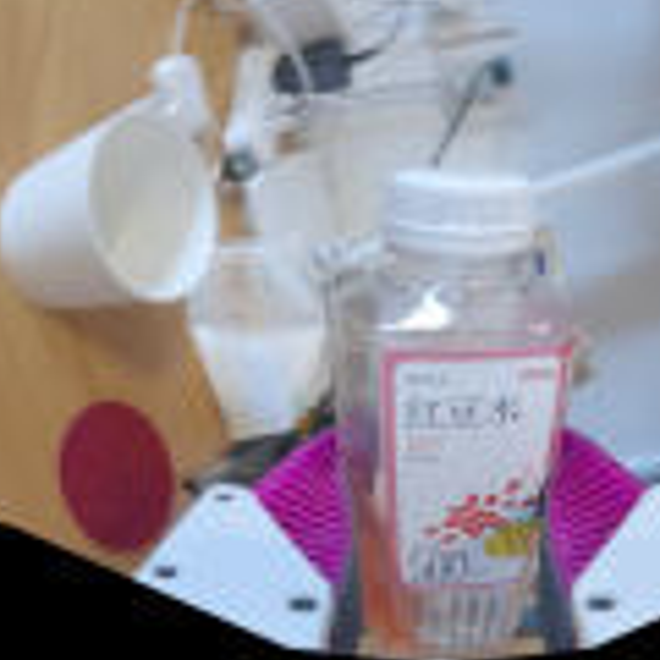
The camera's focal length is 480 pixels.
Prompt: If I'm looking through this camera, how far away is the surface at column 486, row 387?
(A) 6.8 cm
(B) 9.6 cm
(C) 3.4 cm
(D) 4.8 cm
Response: B

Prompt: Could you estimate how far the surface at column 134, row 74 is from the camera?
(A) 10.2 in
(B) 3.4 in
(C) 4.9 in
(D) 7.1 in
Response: A

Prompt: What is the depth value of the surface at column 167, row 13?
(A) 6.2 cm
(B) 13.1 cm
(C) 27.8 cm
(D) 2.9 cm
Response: C

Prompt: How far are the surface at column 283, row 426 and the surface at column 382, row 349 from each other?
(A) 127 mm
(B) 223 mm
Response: B

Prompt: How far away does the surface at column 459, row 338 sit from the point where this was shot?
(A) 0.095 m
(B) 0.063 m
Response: A

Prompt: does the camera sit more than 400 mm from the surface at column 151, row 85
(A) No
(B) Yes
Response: A

